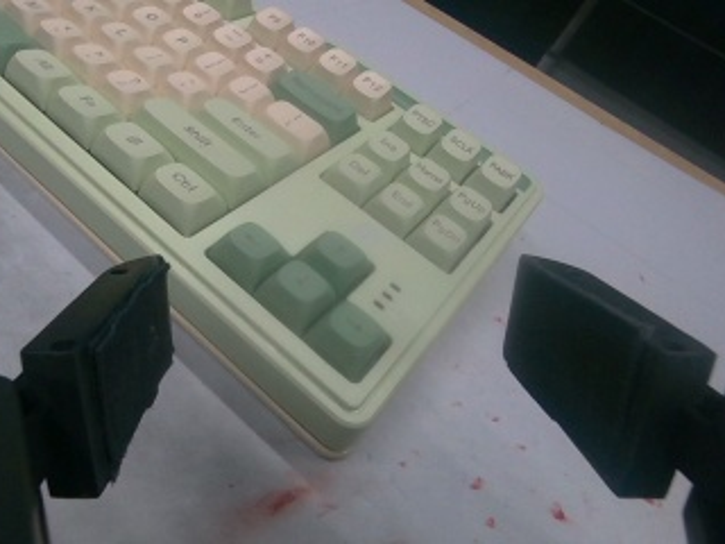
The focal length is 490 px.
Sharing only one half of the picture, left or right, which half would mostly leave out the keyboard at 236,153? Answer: right
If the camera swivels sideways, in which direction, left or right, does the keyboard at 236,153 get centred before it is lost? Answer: left
